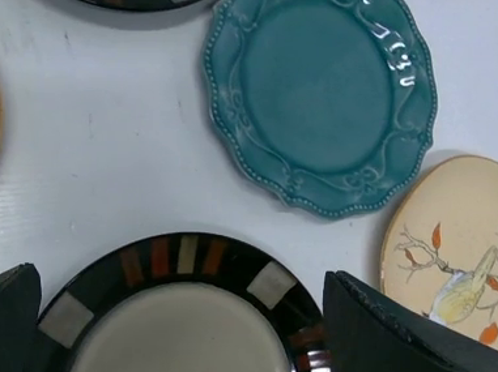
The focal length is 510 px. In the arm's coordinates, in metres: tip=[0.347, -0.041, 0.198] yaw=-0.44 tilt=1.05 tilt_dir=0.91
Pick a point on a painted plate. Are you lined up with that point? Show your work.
Painted plate: pixel (469, 252)
Where the gripper would land if it went straight down: (90, 278)
Gap right in the picture ≈ 0.331 m
Gap up in the picture ≈ 0.027 m
Picture right, in the arm's axes = (cos(yaw), sin(yaw)) = (cos(-0.44), sin(-0.44)) = (0.905, -0.426)
Picture up, in the arm's axes = (-sin(yaw), cos(yaw)) = (0.426, 0.905)
Move = gap right × picture right + gap up × picture up = 0.331 × (0.905, -0.426) + 0.027 × (0.426, 0.905) = (0.311, -0.117) m
New position = tip + move = (0.347, -0.041) + (0.311, -0.117) = (0.658, -0.158) m
Distance to move = √(0.311² + (-0.117)²) = 0.332 m
Lined up (within 0.02 m)? 0.332 ≥ 0.02, so no
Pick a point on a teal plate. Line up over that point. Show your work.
Teal plate: pixel (319, 69)
Where the gripper would land if it went straight down: (90, 278)
Gap right in the picture ≈ 0.171 m
Gap up in the picture ≈ 0.163 m
Picture right, in the arm's axes = (cos(yaw), sin(yaw)) = (cos(-0.44), sin(-0.44)) = (0.905, -0.426)
Picture up, in the arm's axes = (-sin(yaw), cos(yaw)) = (0.426, 0.905)
Move = gap right × picture right + gap up × picture up = 0.171 × (0.905, -0.426) + 0.163 × (0.426, 0.905) = (0.224, 0.075) m
New position = tip + move = (0.347, -0.041) + (0.224, 0.075) = (0.571, 0.034) m
Distance to move = √(0.224² + 0.075²) = 0.236 m
Lined up to begin with (within 0.02 m)? 0.236 ≥ 0.02, so no
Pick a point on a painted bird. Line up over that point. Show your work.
Painted bird: pixel (458, 298)
Where the gripper would land if it went straight down: (90, 278)
Gap right in the picture ≈ 0.318 m
Gap up in the picture ≈ -0.013 m
Picture right, in the arm's axes = (cos(yaw), sin(yaw)) = (cos(-0.44), sin(-0.44)) = (0.905, -0.426)
Picture up, in the arm's axes = (-sin(yaw), cos(yaw)) = (0.426, 0.905)
Move = gap right × picture right + gap up × picture up = 0.318 × (0.905, -0.426) + (-0.013) × (0.426, 0.905) = (0.282, -0.147) m
New position = tip + move = (0.347, -0.041) + (0.282, -0.147) = (0.629, -0.188) m
Distance to move = √(0.282² + (-0.147)²) = 0.318 m
Lined up to begin with (within 0.02 m)? 0.318 ≥ 0.02, so no
